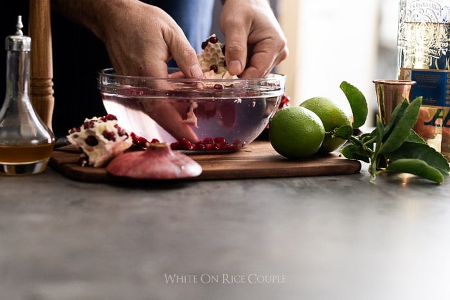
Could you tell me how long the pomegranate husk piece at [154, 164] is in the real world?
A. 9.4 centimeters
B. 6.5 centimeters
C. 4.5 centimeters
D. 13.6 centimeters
A. 9.4 centimeters
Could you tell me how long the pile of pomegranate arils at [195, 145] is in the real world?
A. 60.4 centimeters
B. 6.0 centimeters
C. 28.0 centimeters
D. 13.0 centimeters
D. 13.0 centimeters
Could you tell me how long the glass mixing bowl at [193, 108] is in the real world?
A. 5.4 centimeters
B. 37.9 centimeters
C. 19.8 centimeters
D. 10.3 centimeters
C. 19.8 centimeters
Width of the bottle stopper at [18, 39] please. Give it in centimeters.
2.6 centimeters
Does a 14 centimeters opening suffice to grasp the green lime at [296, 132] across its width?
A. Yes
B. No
A. Yes
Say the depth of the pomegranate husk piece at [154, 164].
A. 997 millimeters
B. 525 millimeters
A. 997 millimeters
